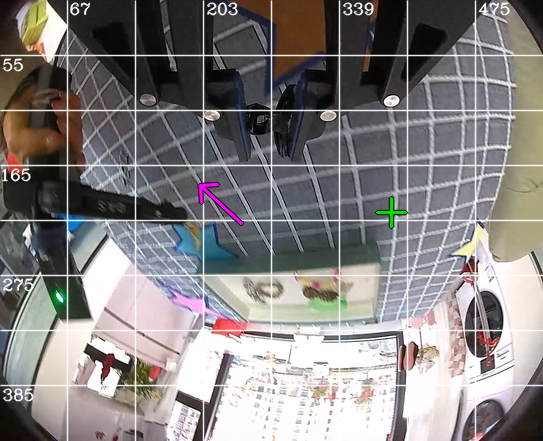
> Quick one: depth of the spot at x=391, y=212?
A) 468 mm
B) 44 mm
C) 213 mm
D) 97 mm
C
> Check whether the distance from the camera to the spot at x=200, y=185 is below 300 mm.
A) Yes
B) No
A
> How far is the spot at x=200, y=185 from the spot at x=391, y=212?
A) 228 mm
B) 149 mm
A
